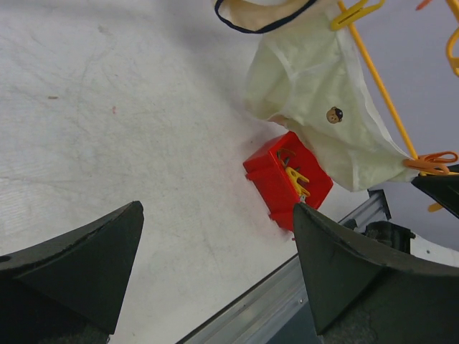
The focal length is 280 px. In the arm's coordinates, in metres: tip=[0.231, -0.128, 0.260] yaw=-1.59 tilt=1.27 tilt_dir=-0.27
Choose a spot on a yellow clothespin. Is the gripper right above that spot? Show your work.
Yellow clothespin: pixel (356, 12)
Where the gripper would land: (95, 235)
Error right in the image ≈ 0.175 m
Error up in the image ≈ 0.242 m
Image right, in the arm's axes = (cos(yaw), sin(yaw)) = (cos(-1.59), sin(-1.59)) = (-0.019, -1.000)
Image up, in the arm's axes = (-sin(yaw), cos(yaw)) = (1.000, -0.019)
Move = error right × image right + error up × image up = 0.175 × (-0.019, -1.000) + 0.242 × (1.000, -0.019) = (0.239, -0.180) m
Goal = tip + move = (0.231, -0.128) + (0.239, -0.180) = (0.470, -0.308) m
Distance to move = √(0.239² + (-0.180)²) = 0.299 m
Lined up (within 0.02 m)? 0.299 ≥ 0.02, so no
